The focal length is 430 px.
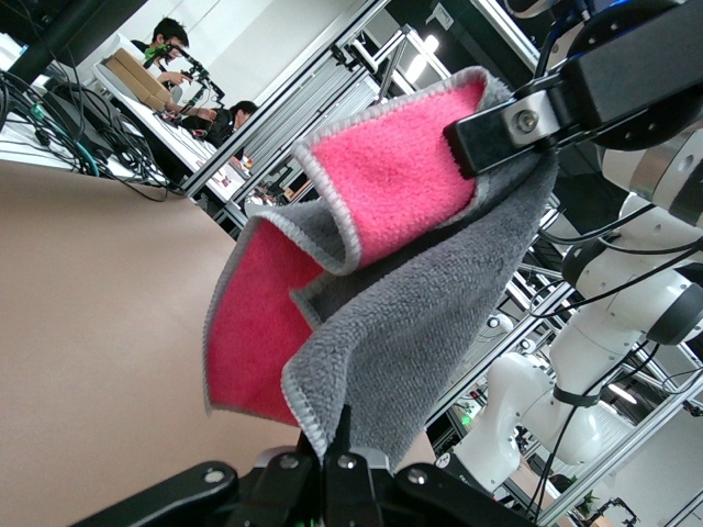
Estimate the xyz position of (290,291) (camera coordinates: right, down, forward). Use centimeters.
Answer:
(-2.7, 1.0, 17.9)

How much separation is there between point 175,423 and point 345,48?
1.329 m

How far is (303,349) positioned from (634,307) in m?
0.717

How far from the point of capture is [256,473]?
4.64 inches

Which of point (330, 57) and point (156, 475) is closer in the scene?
point (156, 475)

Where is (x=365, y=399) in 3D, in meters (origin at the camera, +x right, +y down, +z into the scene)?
(0.004, 0.047, 0.152)

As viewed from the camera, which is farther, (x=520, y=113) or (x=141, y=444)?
(x=141, y=444)

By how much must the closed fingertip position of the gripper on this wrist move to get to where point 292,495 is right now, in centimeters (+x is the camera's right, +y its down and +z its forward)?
(-0.4, -0.8, -6.4)

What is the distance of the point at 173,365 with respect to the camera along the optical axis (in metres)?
0.598

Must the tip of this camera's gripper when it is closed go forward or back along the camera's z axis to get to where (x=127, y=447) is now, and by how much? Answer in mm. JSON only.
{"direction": "forward", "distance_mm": 262}

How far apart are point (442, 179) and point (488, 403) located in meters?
0.884

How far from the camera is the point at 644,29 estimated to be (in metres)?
0.160

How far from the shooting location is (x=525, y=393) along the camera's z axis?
866mm

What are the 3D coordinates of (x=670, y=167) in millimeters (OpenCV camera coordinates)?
(249, -80, 333)

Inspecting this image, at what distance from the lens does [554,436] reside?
820 mm

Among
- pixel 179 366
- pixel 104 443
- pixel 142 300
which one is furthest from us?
pixel 142 300

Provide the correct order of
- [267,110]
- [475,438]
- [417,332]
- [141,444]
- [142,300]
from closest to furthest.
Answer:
[417,332] < [141,444] < [142,300] < [475,438] < [267,110]

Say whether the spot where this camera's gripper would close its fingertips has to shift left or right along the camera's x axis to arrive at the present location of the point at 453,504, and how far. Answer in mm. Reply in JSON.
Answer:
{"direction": "right", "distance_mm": 33}

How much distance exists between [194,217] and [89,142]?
362 millimetres

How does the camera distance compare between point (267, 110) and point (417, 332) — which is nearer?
point (417, 332)

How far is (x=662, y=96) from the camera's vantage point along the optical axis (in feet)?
0.533

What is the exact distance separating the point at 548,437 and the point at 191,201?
1.217 metres

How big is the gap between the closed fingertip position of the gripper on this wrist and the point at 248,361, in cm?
4.2

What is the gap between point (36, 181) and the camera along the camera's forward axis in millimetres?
693

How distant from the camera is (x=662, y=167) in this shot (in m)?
0.337

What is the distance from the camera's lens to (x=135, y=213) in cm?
93.4

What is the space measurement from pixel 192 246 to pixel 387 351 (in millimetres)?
1009
